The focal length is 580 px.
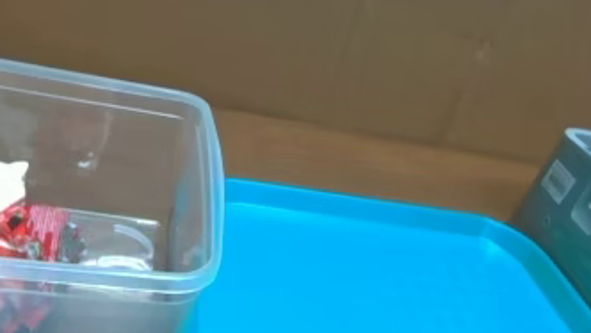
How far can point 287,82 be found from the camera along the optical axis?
0.622 meters

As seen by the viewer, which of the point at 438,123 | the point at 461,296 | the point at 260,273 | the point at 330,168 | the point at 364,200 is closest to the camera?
the point at 260,273

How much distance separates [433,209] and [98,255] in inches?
11.15

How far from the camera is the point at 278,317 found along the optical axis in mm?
355

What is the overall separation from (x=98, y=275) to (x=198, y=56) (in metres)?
0.415

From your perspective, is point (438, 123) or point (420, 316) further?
point (438, 123)

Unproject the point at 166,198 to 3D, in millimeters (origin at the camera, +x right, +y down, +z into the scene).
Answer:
(-90, 23, 399)

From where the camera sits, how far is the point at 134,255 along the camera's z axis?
0.369 meters

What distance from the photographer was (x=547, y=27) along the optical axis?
62.6 centimetres

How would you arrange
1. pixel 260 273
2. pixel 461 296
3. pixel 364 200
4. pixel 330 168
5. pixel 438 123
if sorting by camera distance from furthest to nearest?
pixel 438 123
pixel 330 168
pixel 364 200
pixel 461 296
pixel 260 273

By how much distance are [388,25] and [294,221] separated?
25.7 cm

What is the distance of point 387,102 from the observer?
649mm

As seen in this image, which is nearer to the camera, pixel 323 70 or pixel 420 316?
pixel 420 316

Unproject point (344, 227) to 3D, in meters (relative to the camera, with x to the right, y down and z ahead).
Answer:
(0.039, 0.049, 0.467)

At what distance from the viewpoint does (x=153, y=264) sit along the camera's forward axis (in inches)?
14.47

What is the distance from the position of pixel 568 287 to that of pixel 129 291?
36.5 cm

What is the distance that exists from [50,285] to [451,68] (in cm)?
52.3

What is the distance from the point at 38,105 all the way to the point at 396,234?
28.9 centimetres

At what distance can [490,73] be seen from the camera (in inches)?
25.46

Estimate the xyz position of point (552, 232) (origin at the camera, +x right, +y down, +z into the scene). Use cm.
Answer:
(21.6, 5.6, 49.5)

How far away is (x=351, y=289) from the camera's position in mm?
400

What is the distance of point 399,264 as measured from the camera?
0.442 metres

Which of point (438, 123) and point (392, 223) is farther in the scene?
point (438, 123)
